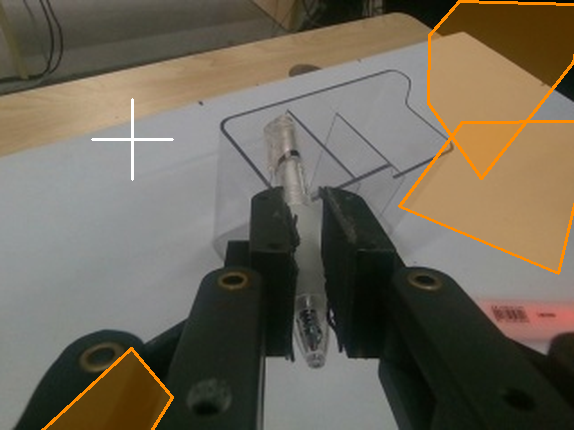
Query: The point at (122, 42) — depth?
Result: 157.3 cm
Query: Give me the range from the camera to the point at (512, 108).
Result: 44.5 cm
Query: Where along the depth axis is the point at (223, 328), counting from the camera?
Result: 6.2 cm
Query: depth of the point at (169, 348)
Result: 6.8 cm
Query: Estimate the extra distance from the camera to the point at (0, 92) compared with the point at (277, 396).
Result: 106.2 cm
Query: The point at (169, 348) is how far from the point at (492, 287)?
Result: 27.4 cm
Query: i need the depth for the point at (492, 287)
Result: 28.4 cm
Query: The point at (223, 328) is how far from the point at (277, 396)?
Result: 16.9 cm
